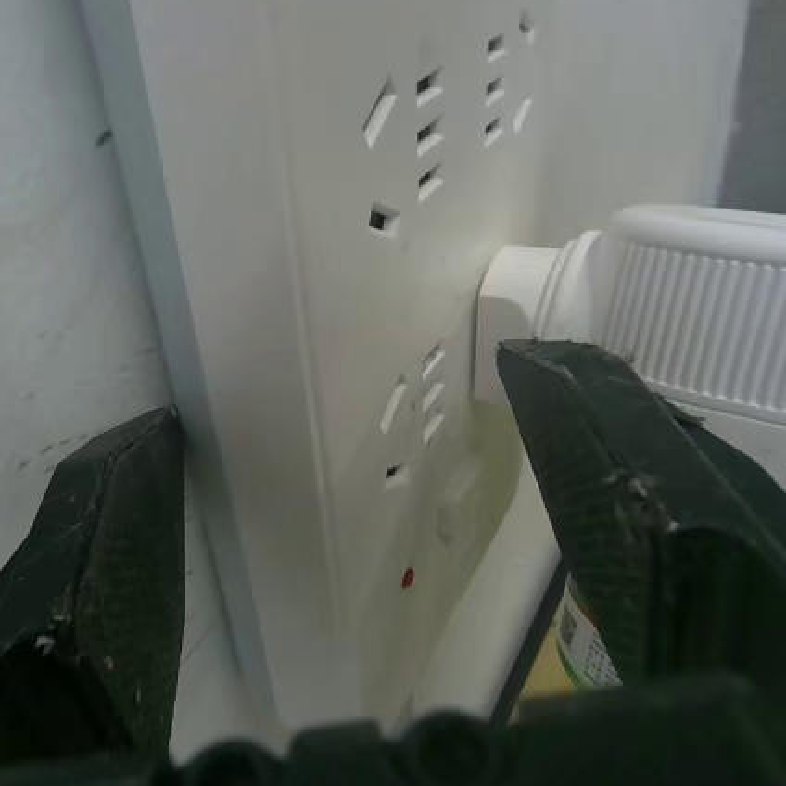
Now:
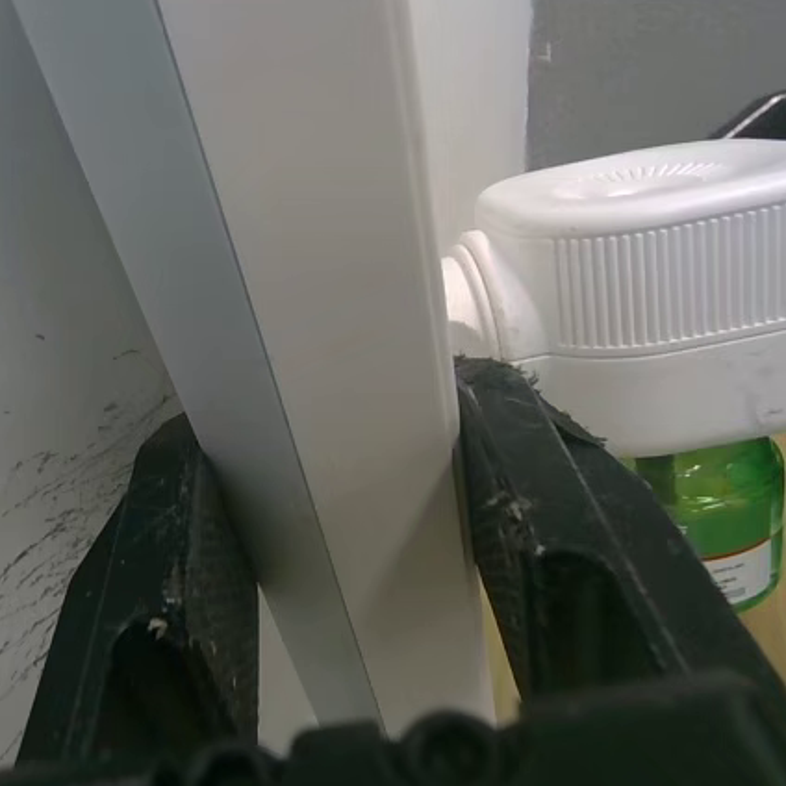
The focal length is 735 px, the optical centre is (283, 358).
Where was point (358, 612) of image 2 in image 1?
moved
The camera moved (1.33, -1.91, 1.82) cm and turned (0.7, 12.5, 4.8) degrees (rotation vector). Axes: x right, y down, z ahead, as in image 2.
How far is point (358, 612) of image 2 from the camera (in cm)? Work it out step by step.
Same point in image 1: it moved, so can't triangulate
Depth ≈ 8.4 cm
